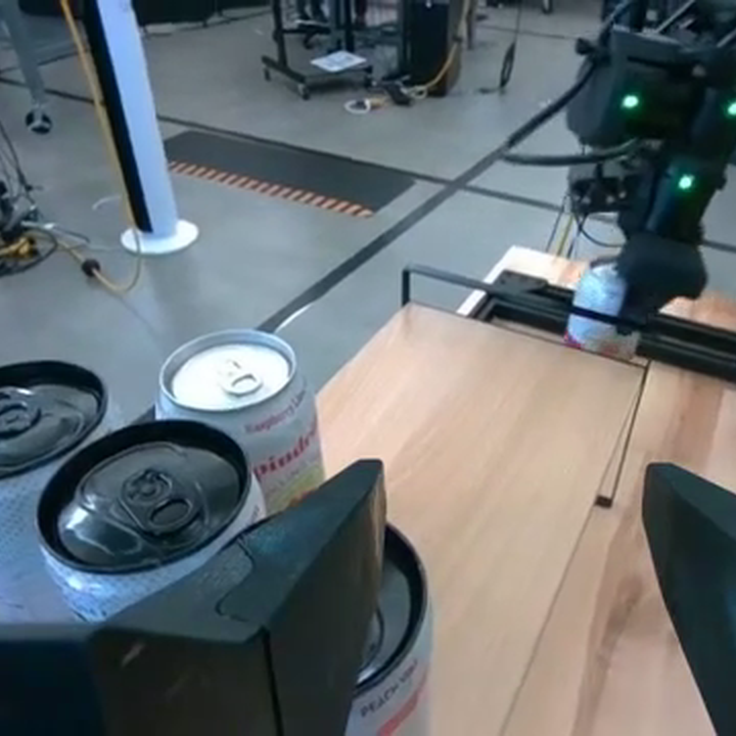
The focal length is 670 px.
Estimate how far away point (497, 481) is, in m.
0.396
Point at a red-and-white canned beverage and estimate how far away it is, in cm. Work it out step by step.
Position in the image: (234, 387)
Edges: (184, 346), (321, 466)
Size in pixels = sqrt((321 - 184)**2 + (466 - 346)**2) = 182 px
Actual size ~ 7.8 cm
Distance from the camera = focal length * actual size / size in pixels = 670 * 7.8 / 182 = 28.7 cm
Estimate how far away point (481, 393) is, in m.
0.461
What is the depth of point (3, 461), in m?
0.185
